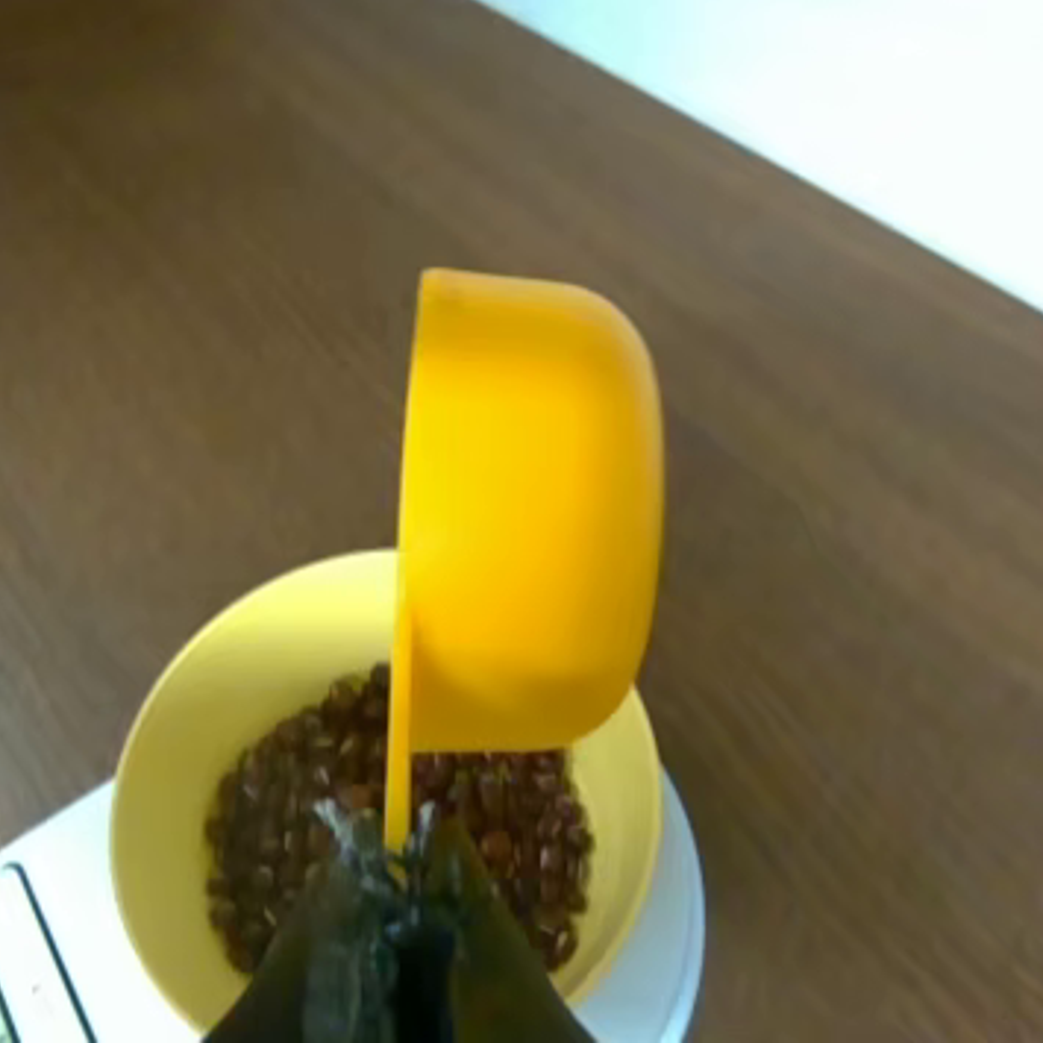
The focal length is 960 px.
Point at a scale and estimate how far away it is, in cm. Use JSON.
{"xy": [1, 968], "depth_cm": 25.3}
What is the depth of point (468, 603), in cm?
10.0
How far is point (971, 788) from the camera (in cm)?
27.5
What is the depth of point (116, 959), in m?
0.249
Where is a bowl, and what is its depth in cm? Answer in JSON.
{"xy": [301, 633], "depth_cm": 24.8}
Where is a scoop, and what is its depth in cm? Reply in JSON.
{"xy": [530, 509], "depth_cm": 10.1}
